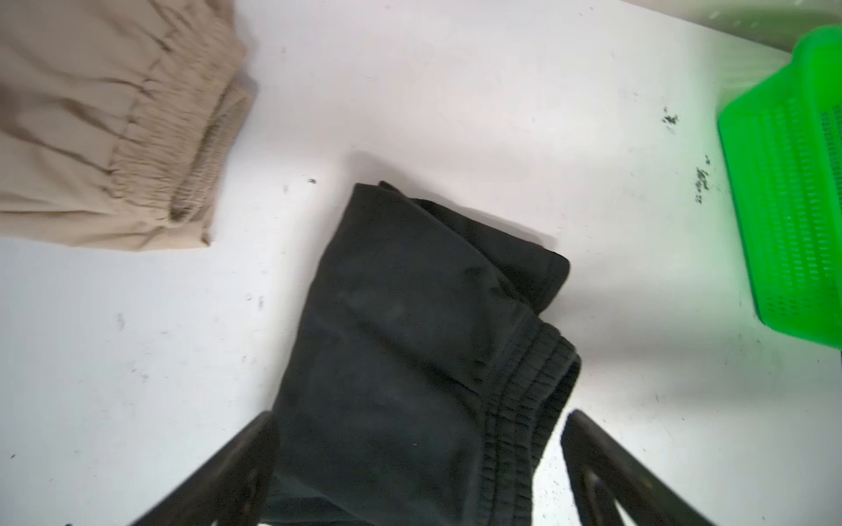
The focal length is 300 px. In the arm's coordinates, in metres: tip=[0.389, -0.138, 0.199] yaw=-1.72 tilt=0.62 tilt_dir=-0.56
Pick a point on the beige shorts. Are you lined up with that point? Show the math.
Beige shorts: at (124, 99)
Where the gripper would land if lowered straight down: (367, 348)
Gap right in the image ≈ -0.164 m
Gap up in the image ≈ 0.162 m
Image right, in the arm's axes = (cos(yaw), sin(yaw)) = (cos(-1.72), sin(-1.72)) = (-0.149, -0.989)
Image up, in the arm's axes = (-sin(yaw), cos(yaw)) = (0.989, -0.149)
Move = gap right × image right + gap up × image up = -0.164 × (-0.149, -0.989) + 0.162 × (0.989, -0.149) = (0.185, 0.138) m
Goal = tip + move = (0.389, -0.138) + (0.185, 0.138) = (0.574, 0.000) m
Length of the move = √(0.185² + 0.138²) = 0.231 m
Lined up (within 0.02 m)? 0.231 ≥ 0.02, so no
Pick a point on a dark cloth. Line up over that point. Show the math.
Dark cloth: at (431, 373)
Where the gripper would land if lowered straight down: (367, 348)
Gap right in the image ≈ 0.048 m
Gap up in the image ≈ -0.019 m
Image right, in the arm's axes = (cos(yaw), sin(yaw)) = (cos(-1.72), sin(-1.72)) = (-0.149, -0.989)
Image up, in the arm's axes = (-sin(yaw), cos(yaw)) = (0.989, -0.149)
Move = gap right × image right + gap up × image up = 0.048 × (-0.149, -0.989) + (-0.019) × (0.989, -0.149) = (-0.026, -0.045) m
Goal = tip + move = (0.389, -0.138) + (-0.026, -0.045) = (0.363, -0.183) m
Length of the move = √((-0.026)² + (-0.045)²) = 0.052 m
Lined up already (within 0.02 m)? 0.052 ≥ 0.02, so no
